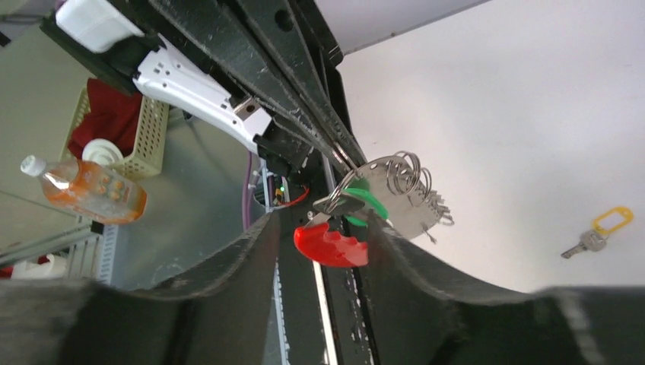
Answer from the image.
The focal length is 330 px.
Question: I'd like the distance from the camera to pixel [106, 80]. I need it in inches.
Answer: 17.5 inches

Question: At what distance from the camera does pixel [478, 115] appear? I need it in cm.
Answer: 53.6 centimetres

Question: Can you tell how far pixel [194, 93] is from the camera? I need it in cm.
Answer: 45.0 centimetres

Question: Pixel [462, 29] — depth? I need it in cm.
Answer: 62.1 centimetres

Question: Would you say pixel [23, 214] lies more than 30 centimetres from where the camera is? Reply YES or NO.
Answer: YES

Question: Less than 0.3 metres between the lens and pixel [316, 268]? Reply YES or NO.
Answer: NO

